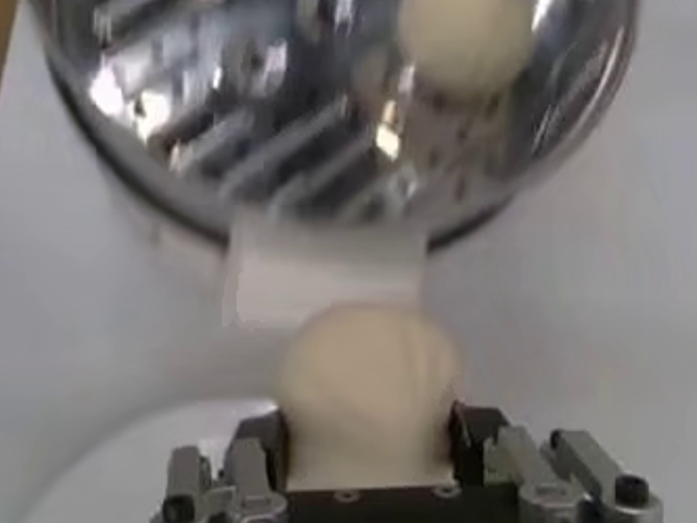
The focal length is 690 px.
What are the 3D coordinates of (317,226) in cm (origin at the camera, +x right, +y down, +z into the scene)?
(-1.3, -1.4, 29.1)

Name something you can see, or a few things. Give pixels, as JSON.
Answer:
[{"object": "held baozi", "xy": [371, 383]}]

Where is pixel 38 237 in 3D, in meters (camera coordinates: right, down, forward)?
(-0.212, -0.016, 0.467)

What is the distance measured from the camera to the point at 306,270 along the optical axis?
0.297 metres

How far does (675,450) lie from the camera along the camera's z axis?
1.737 ft

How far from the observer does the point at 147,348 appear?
0.466m

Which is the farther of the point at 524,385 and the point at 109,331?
the point at 524,385

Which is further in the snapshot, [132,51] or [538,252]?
[538,252]

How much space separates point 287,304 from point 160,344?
0.204 metres

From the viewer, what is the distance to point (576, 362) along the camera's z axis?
532 mm

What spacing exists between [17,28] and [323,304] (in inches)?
14.22

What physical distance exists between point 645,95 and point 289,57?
1.211 ft

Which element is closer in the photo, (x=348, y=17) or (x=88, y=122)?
(x=88, y=122)

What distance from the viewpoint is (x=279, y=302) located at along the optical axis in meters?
0.296

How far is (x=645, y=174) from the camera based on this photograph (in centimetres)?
58.6

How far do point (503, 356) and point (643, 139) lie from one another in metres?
0.235

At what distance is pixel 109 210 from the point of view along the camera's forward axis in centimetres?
48.4

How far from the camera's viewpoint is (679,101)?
0.609m
